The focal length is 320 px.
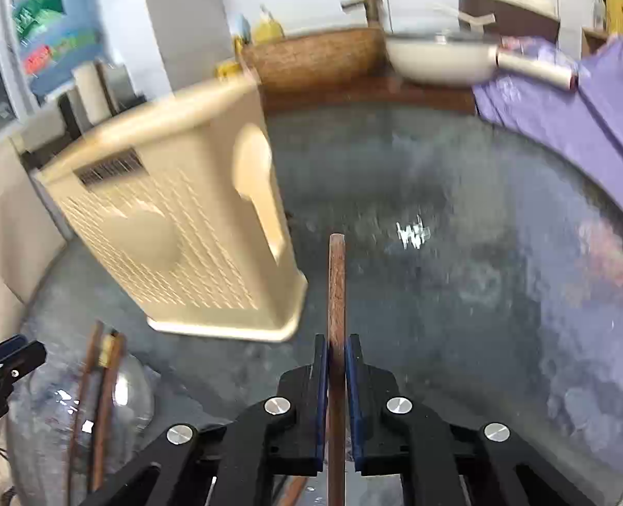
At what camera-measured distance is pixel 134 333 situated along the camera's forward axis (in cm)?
24.8

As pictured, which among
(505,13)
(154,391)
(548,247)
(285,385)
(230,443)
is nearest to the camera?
(230,443)

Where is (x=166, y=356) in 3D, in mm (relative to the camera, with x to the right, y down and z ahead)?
(-116, 80, 223)

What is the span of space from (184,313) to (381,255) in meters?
0.162

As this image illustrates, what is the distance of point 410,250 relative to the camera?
0.255 metres

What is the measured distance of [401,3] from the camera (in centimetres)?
76.8

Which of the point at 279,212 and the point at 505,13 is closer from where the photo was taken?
the point at 279,212

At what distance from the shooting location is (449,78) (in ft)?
1.833

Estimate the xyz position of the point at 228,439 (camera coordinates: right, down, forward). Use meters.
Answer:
(-0.020, 0.044, 0.064)

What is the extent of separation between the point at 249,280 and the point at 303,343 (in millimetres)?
65

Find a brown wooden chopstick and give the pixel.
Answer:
[337,280]

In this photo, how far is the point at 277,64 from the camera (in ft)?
2.143

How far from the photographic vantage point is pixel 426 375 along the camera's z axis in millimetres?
174

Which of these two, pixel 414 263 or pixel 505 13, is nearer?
pixel 414 263

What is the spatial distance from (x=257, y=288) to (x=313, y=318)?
0.062m

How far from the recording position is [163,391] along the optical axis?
20.0 cm

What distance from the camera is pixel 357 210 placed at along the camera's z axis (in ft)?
1.022

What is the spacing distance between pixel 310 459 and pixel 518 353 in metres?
0.170
